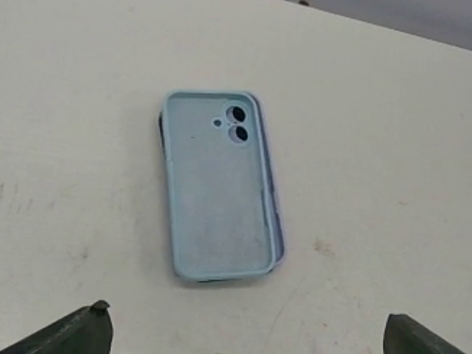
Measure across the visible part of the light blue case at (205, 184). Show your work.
Physical span ~ 8.4 cm
Endpoints: (167, 188), (272, 178)
Span in the image = sqrt((272 - 167)**2 + (188 - 178)**2) = 105 px
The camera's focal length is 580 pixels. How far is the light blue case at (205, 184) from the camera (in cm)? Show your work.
Distance = focal length * physical span / span in the image = 580 * 8.4 / 105 = 46.4 cm
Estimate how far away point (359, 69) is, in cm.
57.0
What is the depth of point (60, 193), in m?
0.419
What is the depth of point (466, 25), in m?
0.632
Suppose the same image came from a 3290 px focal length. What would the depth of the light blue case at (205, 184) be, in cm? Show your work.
Distance = focal length * physical span / span in the image = 3290 * 8.4 / 105 = 263.2 cm
